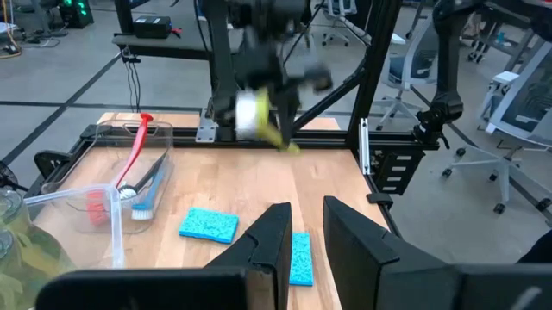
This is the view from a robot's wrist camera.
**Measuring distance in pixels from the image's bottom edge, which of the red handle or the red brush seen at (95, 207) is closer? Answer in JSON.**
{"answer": "the red brush"}

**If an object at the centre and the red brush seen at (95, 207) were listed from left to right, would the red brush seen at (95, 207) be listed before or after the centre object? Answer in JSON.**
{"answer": "before"}

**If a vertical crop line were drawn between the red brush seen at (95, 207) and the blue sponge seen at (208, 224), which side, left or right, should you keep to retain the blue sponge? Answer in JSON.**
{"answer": "right"}

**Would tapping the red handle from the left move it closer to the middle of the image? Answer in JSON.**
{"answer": "yes"}

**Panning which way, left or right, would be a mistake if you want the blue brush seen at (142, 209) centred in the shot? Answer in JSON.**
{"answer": "right"}

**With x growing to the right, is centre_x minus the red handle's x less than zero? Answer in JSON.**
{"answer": "no"}

